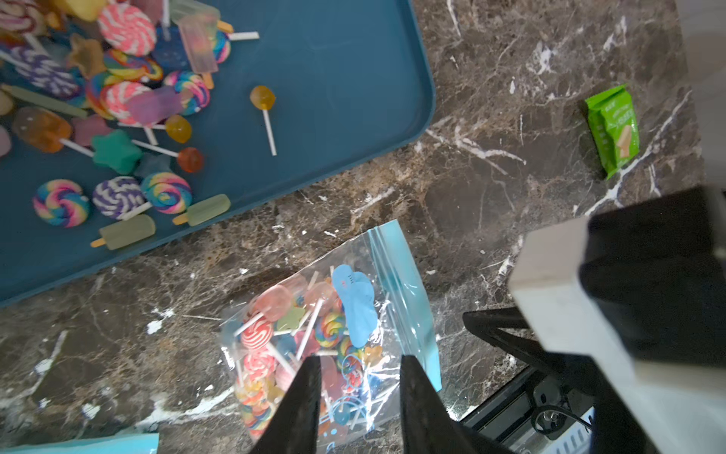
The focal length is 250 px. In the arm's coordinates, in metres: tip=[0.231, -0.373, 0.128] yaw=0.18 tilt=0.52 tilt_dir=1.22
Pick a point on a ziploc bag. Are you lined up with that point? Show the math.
Ziploc bag: pixel (359, 294)
Spot straight below the gripper: (324, 297)
Gap right in the picture ≈ 0.024 m
Gap up in the picture ≈ 0.003 m
Picture right, in the arm's axes = (cos(yaw), sin(yaw)) = (cos(0.18), sin(0.18)) = (0.984, 0.179)
Picture up, in the arm's axes = (-sin(yaw), cos(yaw)) = (-0.179, 0.984)
Move = gap right × picture right + gap up × picture up = 0.024 × (0.984, 0.179) + 0.003 × (-0.179, 0.984) = (0.023, 0.007) m
Target = tip + move = (0.231, -0.373) + (0.023, 0.007) = (0.254, -0.366) m
Distance to move = √(0.023² + 0.007²) = 0.024 m
Lined up (within 0.02 m)? 0.024 ≥ 0.02, so no
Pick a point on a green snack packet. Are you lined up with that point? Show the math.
Green snack packet: pixel (611, 115)
Spot straight below the gripper: (324, 297)
Gap right in the picture ≈ 0.286 m
Gap up in the picture ≈ 0.147 m
Picture right, in the arm's axes = (cos(yaw), sin(yaw)) = (cos(0.18), sin(0.18)) = (0.984, 0.179)
Picture up, in the arm's axes = (-sin(yaw), cos(yaw)) = (-0.179, 0.984)
Move = gap right × picture right + gap up × picture up = 0.286 × (0.984, 0.179) + 0.147 × (-0.179, 0.984) = (0.255, 0.196) m
Target = tip + move = (0.231, -0.373) + (0.255, 0.196) = (0.486, -0.177) m
Distance to move = √(0.255² + 0.196²) = 0.322 m
Lined up (within 0.02 m)? 0.322 ≥ 0.02, so no
